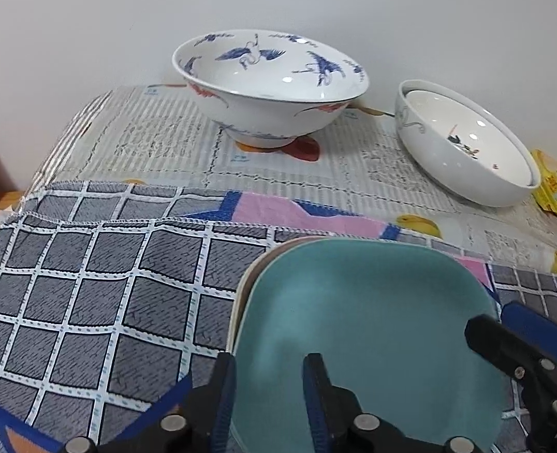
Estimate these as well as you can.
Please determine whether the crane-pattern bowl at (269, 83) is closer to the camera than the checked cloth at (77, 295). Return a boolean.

False

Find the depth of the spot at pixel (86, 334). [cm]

15.3 cm.

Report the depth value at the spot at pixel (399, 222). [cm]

26.1 cm.

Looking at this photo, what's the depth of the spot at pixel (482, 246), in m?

0.266 m.

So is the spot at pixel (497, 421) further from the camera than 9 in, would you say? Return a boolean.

False

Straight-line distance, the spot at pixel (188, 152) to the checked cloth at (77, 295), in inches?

6.5 in.

